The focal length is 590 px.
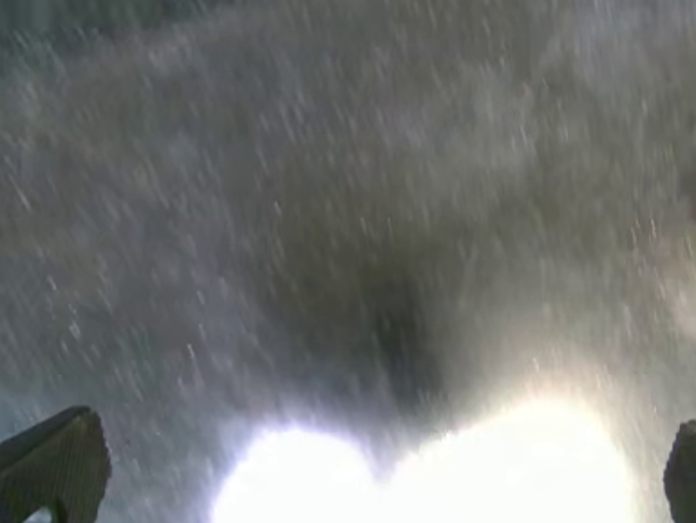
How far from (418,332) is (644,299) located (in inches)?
3.39

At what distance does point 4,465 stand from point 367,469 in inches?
6.14

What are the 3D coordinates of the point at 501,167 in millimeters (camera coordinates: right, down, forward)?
(60, -37, 226)

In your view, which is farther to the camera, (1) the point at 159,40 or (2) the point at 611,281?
(1) the point at 159,40

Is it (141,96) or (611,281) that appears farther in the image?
(141,96)

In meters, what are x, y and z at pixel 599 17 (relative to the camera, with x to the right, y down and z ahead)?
(0.102, -0.099, 0.229)

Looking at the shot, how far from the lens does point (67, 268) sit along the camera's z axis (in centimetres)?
23.4

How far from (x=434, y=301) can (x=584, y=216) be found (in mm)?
66

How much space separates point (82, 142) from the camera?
9.40 inches

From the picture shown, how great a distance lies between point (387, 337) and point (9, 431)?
14.5 cm

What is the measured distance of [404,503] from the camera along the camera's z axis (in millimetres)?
215

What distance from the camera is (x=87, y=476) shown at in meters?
0.095

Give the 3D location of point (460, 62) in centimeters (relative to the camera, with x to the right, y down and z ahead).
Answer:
(4.5, -7.9, 23.2)

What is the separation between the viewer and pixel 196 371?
0.743ft

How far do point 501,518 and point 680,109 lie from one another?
0.170 meters

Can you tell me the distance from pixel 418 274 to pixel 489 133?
62mm

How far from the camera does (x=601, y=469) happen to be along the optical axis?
8.30 inches

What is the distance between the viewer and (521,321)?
0.719ft

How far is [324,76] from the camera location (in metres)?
0.235

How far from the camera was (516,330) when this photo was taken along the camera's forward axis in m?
0.219
